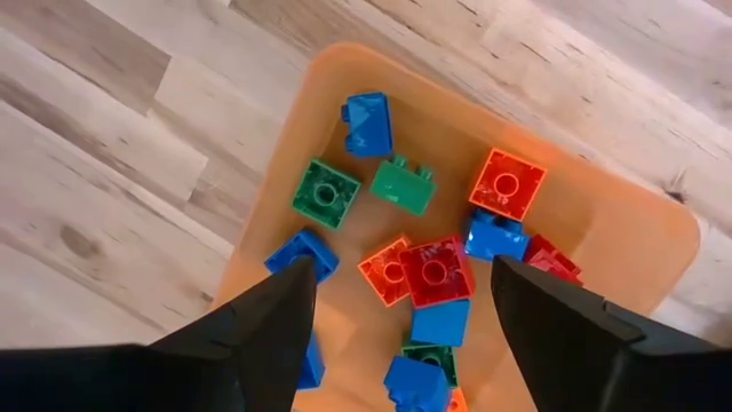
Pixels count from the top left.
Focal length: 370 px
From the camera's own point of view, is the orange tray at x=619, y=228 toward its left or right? right
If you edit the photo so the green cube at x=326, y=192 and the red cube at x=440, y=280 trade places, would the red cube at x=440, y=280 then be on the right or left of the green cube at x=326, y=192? left
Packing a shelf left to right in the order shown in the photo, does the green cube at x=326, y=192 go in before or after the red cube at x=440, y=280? before
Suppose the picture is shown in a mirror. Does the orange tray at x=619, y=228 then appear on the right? no
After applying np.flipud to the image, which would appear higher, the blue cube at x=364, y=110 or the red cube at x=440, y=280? the red cube
